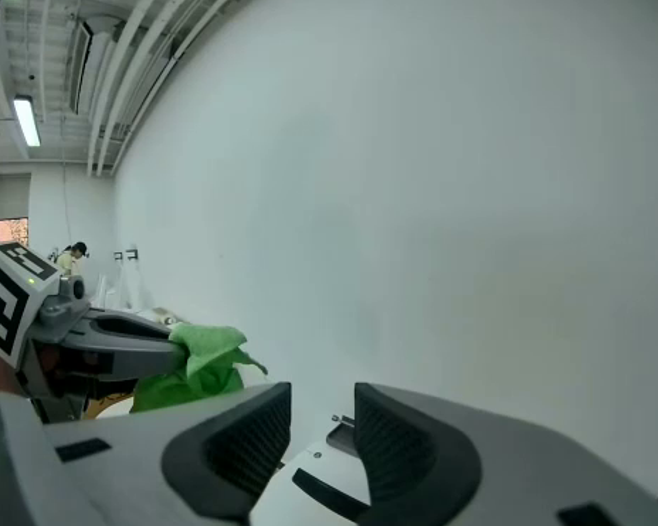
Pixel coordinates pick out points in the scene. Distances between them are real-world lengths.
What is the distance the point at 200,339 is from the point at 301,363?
0.575 m

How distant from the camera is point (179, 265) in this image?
43.15 inches

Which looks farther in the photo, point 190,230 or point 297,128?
point 190,230

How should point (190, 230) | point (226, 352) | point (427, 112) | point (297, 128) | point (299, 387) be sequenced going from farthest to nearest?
point (190, 230), point (299, 387), point (297, 128), point (427, 112), point (226, 352)

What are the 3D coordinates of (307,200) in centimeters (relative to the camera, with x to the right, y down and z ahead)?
(-6.2, -17.9, 59.9)

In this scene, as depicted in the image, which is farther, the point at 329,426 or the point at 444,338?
the point at 329,426

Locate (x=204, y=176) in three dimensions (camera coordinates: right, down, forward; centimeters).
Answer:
(-57.8, -41.6, 88.7)

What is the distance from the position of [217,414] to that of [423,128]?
56.7cm

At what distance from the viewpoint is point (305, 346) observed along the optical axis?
644 mm

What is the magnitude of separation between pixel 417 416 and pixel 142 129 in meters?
2.820

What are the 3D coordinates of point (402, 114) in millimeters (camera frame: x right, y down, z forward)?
(173, -351, 441)

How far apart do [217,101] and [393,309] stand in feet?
3.829

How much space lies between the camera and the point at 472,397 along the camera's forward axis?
398mm

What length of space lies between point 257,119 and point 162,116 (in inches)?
53.25

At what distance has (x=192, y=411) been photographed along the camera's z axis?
0.195ft

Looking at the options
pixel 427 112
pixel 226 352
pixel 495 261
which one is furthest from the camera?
pixel 427 112

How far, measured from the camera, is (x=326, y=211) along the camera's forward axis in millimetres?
568

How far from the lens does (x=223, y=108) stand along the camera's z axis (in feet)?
2.618

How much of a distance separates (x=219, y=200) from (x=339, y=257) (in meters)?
0.617

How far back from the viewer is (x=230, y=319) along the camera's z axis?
850 millimetres

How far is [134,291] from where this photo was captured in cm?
183.5

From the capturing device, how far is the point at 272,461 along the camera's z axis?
72 millimetres
